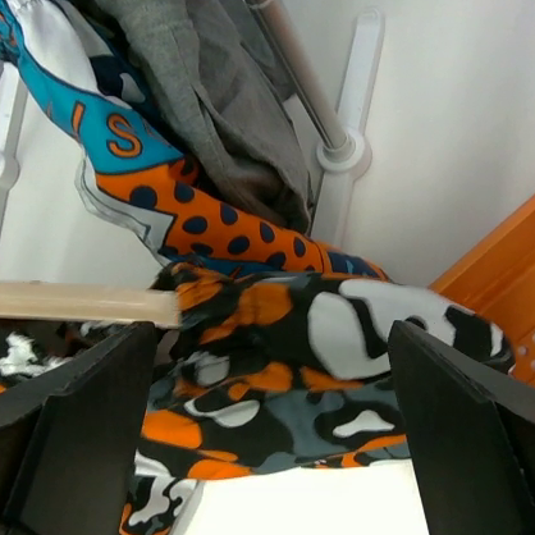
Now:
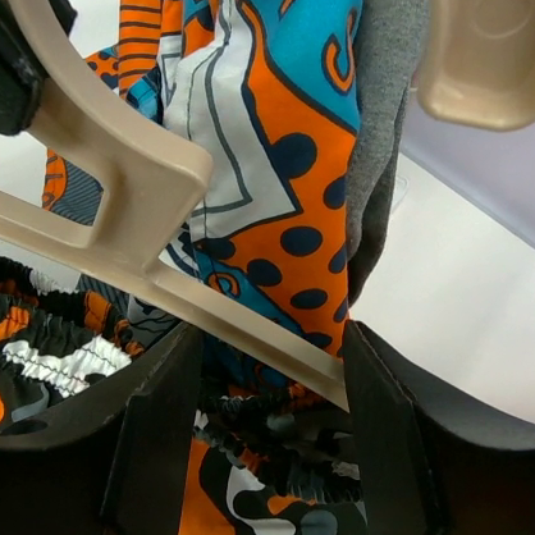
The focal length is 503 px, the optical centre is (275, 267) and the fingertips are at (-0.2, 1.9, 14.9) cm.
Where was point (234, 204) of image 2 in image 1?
[146, 231]
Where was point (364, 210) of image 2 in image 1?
[234, 163]
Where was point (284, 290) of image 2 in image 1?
[220, 250]
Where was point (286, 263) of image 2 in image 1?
[202, 238]
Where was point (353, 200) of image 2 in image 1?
[216, 170]
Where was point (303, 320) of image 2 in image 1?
[252, 256]
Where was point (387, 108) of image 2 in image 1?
[190, 113]
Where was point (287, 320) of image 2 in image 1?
[244, 263]
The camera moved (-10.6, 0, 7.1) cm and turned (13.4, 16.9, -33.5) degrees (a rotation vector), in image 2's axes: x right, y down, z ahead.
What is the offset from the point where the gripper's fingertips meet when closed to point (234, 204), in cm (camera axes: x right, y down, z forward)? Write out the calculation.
Match in image 1: (146, 231)
Lens distortion: small
Corrected for the turn = (146, 231) rotated by (-13.4, -16.9, 33.5) degrees = (-7, 227)
Parallax in x = -7 − 234 = -241 px
Pixels from centre = -7 − 275 = -282 px
Depth = (focal length × move right − pixels from centre × move ahead) / parallax = (503 × (-10.6) − (-282) × 7.1) / (-241) = (-5331.8 − (-2002.2)) / (-241) = -3329.6 / (-241) = 13.8 cm
Right of the camera = (x − centre x) × depth / focal length = (234 − 275) × 13.8 / 503 = -1.1 cm
Down from the camera = (y − centre y) × depth / focal length = (204 − 267) × 13.8 / 503 = -1.7 cm
Offset = (right, down, depth) − fingertips = (-1.1, -1.7, 13.8) − (-0.2, 1.9, 14.9) = (-0.9, -3.6, -1.1) cm
Would the fingertips close on that exact spot? no
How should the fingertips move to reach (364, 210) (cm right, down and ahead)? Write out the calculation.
Match in image 1: (234, 163)
Lens distortion: small
Corrected for the turn = (234, 163) rotated by (-13.4, -16.9, 33.5) degrees = (122, 225)
Parallax in x = 122 − 364 = -242 px
Pixels from centre = 122 − 275 = -153 px
Depth = (focal length × move right − pixels from centre × move ahead) / parallax = (503 × (-10.6) − (-153) × 7.1) / (-242) = (-5331.8 − (-1086.3)) / (-242) = -4245.5 / (-242) = 17.5 cm
Right of the camera = (x − centre x) × depth / focal length = (364 − 275) × 17.5 / 503 = 3.1 cm
Down from the camera = (y − centre y) × depth / focal length = (210 − 267) × 17.5 / 503 = -2.0 cm
Offset = (right, down, depth) − fingertips = (3.1, -2.0, 17.5) − (-0.2, 1.9, 14.9) = (3.3, -3.9, 2.6) cm
Would the fingertips close on that exact spot? no
